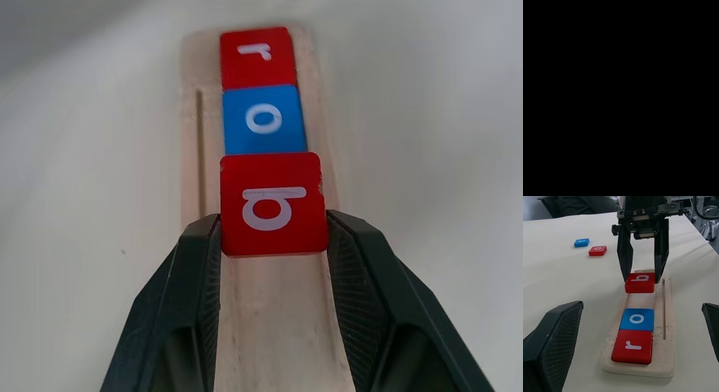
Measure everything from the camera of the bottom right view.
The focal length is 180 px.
Relative to the camera, the wooden tray at (666, 323) sits at a depth of 0.159 meters.
Relative to the camera, the spot at pixel (616, 305) sits at a depth of 0.198 meters.
Relative to the camera, the spot at pixel (692, 227) sits at a depth of 0.416 meters.
Relative to the camera, the spot at pixel (671, 338) sits at a depth of 0.144 meters.
Relative to the camera, the spot at pixel (711, 318) sits at a depth of 0.091 meters.
Relative to the camera, the spot at pixel (678, 390) sits at a depth of 0.115 meters.
The depth at the spot at pixel (604, 346) is 0.157 meters.
Seen from the camera, the spot at pixel (557, 360) lies at a depth of 0.068 meters.
